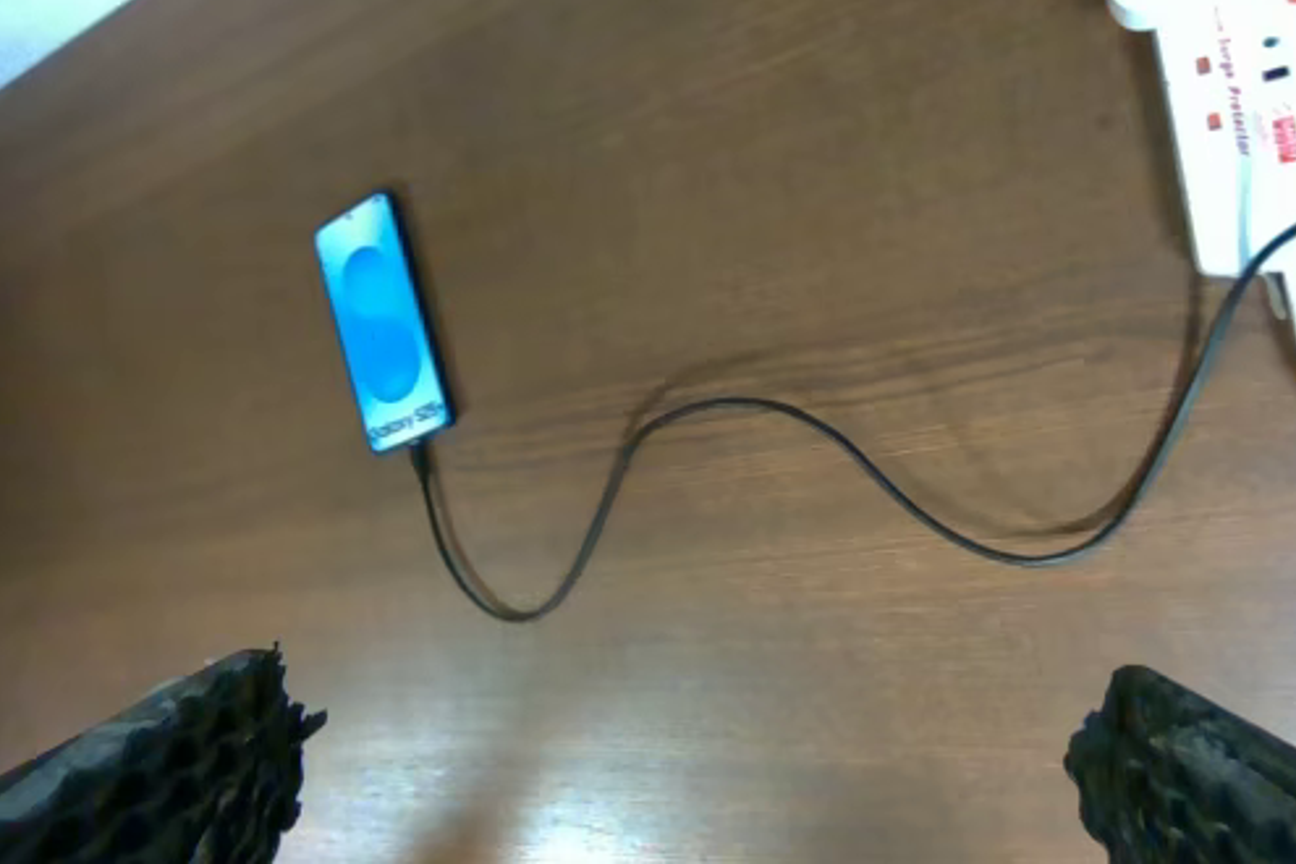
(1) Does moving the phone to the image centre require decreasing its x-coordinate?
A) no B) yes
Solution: A
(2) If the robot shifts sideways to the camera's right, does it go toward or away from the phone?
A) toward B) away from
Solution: B
